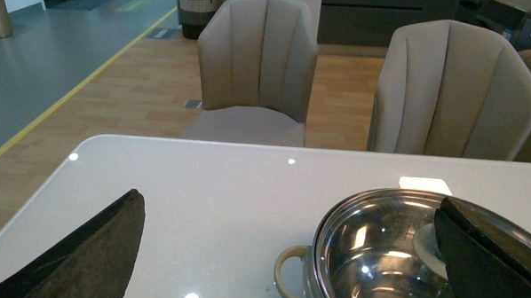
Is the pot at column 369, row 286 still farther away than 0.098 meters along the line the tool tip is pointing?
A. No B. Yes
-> B
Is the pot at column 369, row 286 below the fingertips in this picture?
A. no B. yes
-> B
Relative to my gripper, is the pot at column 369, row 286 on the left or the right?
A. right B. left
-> A
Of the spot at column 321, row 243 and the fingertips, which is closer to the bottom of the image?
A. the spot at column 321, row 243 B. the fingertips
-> A
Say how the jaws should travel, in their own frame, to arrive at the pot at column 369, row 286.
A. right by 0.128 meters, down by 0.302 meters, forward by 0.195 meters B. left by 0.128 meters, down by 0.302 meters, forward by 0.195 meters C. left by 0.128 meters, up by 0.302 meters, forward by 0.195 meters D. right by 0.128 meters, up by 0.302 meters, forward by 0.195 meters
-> A
